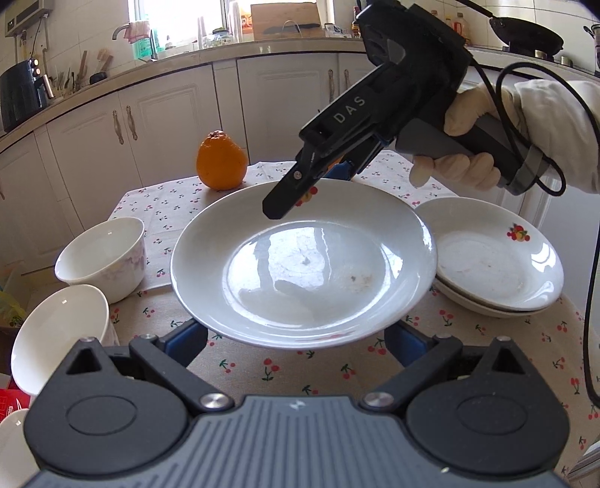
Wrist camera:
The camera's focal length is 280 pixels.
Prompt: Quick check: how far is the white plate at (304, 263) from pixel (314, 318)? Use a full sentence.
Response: The 3D distance between the white plate at (304, 263) and pixel (314, 318) comes to 4.2 centimetres.

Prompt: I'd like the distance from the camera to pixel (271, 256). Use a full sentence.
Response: Seen from the camera, pixel (271, 256) lies at a depth of 18.4 centimetres.

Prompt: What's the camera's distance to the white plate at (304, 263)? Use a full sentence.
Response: The estimated depth of the white plate at (304, 263) from the camera is 18.1 centimetres.

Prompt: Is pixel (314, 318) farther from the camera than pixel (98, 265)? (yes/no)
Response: no

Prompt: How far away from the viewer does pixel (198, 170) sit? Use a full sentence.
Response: By my estimate, pixel (198, 170) is 40.2 centimetres from the camera.

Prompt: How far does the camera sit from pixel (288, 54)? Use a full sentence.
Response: Relative to the camera, pixel (288, 54) sits at a depth of 82.9 centimetres.

